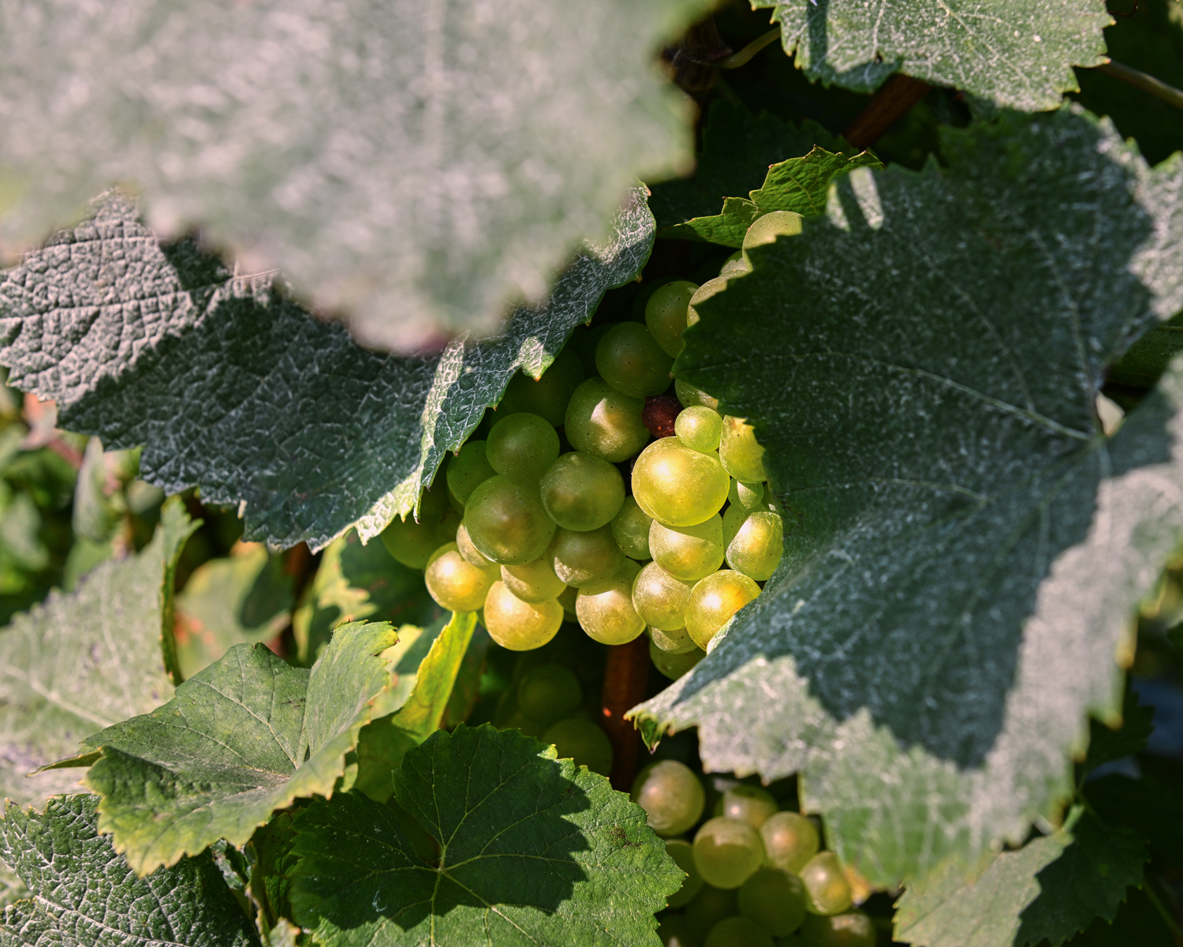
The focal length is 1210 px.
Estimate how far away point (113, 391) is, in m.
0.22
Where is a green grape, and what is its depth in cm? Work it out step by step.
Pixel: (508, 521)
Edge pixels: (478, 485), (537, 558)
Apparent span = √((537 − 478)² + (558 − 485)²) = 94 px
Actual span ≈ 1.6 cm
Distance = focal length × actual span / apparent span = 1210 × 1.6 / 94 = 20.6 cm
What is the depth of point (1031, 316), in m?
0.17
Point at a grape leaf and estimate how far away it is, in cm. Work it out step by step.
Pixel: (234, 746)
Edge pixels: (99, 826), (393, 641)
Apparent span = √((393 − 99)² + (826 − 641)²) = 347 px
Actual span ≈ 5.8 cm
Distance = focal length × actual span / apparent span = 1210 × 5.8 / 347 = 20.2 cm
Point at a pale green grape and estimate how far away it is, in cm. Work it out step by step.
Pixel: (679, 483)
Edge pixels: (633, 466), (725, 501)
Apparent span = √((725 − 633)² + (501 − 466)²) = 98 px
Actual span ≈ 1.6 cm
Distance = focal length × actual span / apparent span = 1210 × 1.6 / 98 = 19.8 cm
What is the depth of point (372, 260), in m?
0.13
